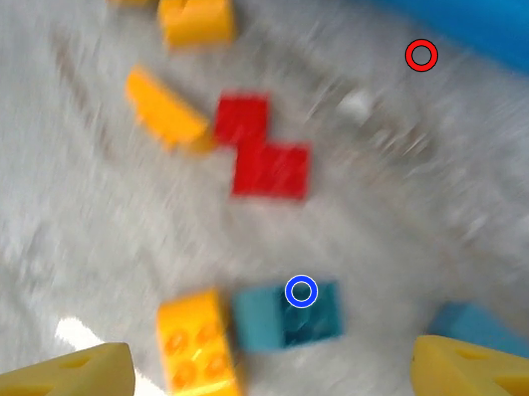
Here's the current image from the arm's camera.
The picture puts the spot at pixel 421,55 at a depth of 26.2 cm.
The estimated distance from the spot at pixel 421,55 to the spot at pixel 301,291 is 17.8 cm.
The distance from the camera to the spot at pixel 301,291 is 20.6 cm.
